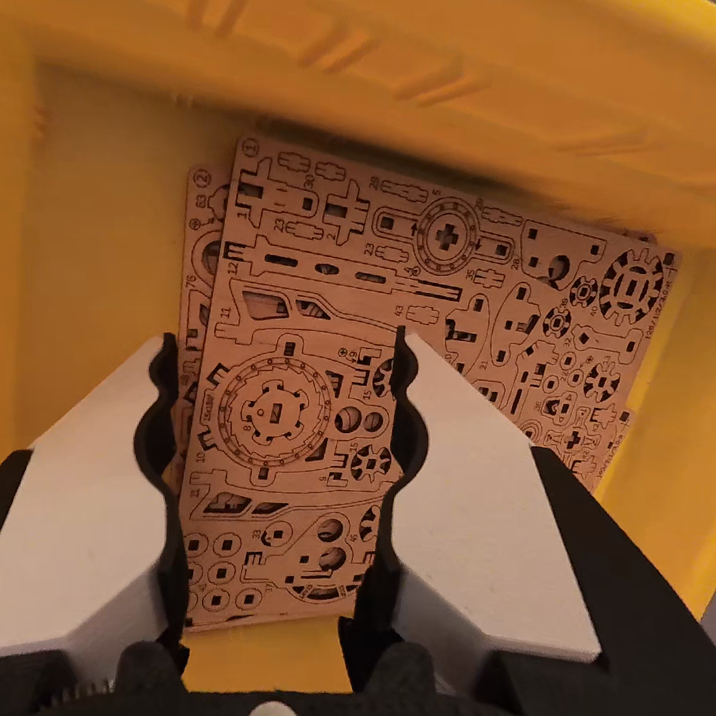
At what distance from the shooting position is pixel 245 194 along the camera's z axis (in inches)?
5.77

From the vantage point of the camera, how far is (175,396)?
123mm

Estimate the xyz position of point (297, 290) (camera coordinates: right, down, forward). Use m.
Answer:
(-0.020, -0.021, 0.162)

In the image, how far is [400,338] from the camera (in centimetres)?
13.4

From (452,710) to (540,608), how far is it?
0.02 m

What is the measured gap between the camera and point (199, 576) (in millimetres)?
175

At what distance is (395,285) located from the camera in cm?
17.6

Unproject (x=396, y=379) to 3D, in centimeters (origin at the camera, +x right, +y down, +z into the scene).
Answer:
(0.8, 0.6, 12.7)

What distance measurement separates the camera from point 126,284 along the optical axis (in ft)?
0.50

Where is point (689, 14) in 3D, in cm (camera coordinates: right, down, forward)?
(4.6, -4.9, 8.3)

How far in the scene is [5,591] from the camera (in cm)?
6.0

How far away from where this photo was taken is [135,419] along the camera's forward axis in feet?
0.30

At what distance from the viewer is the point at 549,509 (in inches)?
3.26

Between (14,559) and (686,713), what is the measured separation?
0.277 feet
